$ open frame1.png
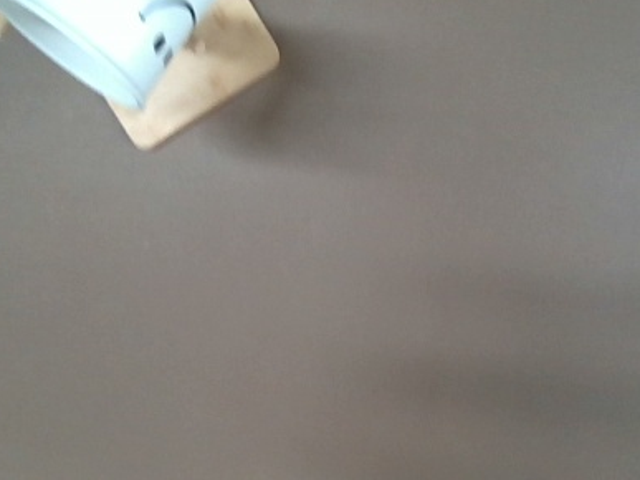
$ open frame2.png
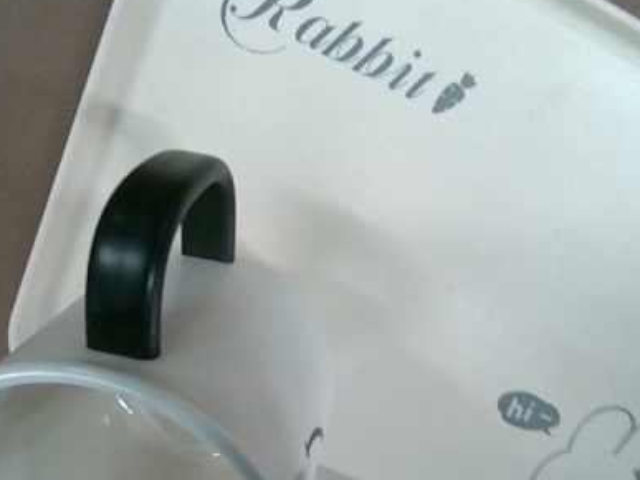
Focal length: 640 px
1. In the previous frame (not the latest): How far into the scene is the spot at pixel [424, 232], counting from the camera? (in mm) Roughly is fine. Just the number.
616
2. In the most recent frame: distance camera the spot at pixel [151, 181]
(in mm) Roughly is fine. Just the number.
136
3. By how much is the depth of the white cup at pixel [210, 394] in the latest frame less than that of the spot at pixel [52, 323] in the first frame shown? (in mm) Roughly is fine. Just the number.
513
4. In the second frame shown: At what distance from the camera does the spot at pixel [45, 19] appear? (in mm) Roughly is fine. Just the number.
223
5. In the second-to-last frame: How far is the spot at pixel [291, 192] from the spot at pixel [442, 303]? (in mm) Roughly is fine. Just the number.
180
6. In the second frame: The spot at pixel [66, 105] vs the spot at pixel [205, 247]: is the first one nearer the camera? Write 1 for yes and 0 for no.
0
